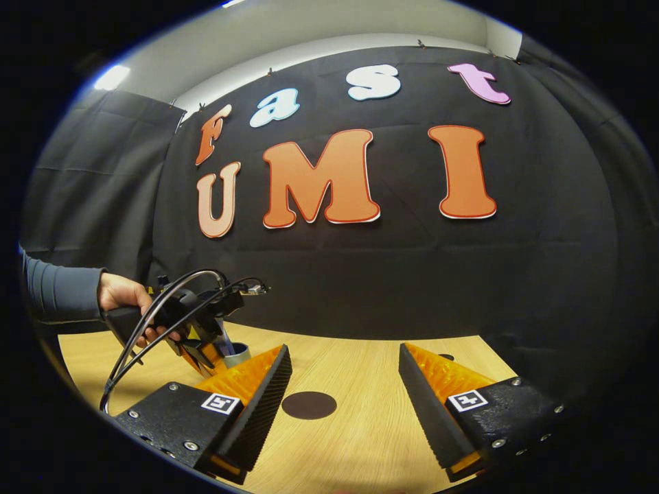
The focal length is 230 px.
From the look of it, the point at (508, 186) is 414 millimeters from the camera.
The estimated depth of the point at (217, 169) from the camera is 788 millimeters.
The point at (348, 165) is at a depth of 570 millimeters.
Of the point at (335, 162) and the point at (451, 160), nearest the camera position is the point at (451, 160).
The depth of the point at (476, 300) is 469 millimeters.
